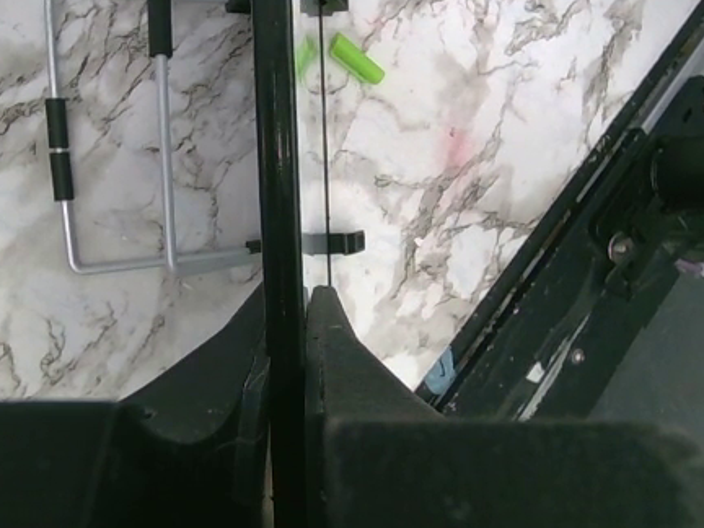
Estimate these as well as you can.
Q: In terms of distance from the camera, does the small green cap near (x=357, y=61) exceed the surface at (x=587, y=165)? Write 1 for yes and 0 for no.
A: 0
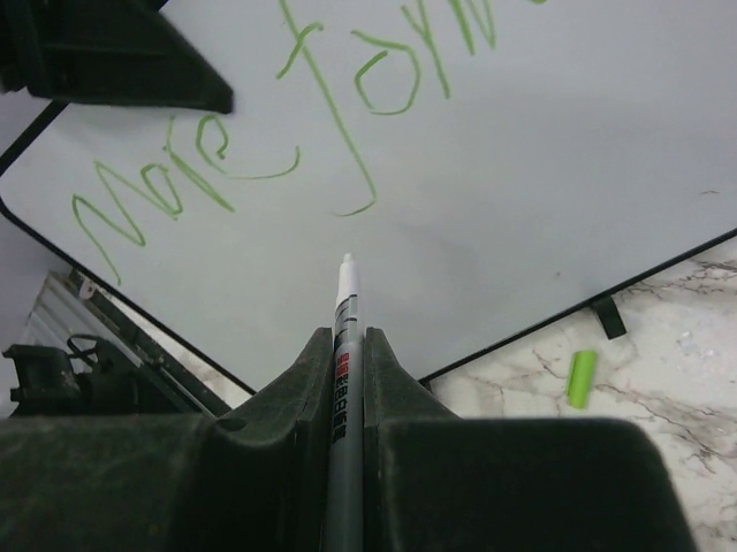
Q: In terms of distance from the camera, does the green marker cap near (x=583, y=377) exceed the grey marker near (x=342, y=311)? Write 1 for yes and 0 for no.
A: 1
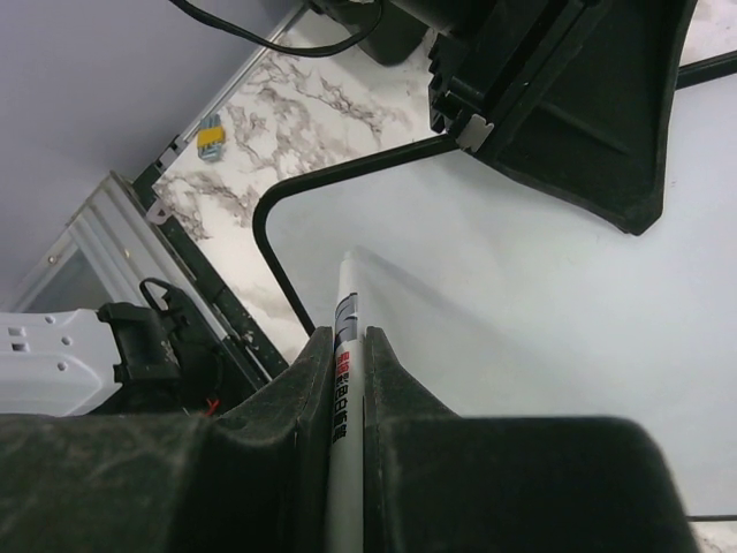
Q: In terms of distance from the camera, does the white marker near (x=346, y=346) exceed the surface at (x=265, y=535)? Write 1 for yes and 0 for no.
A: 1
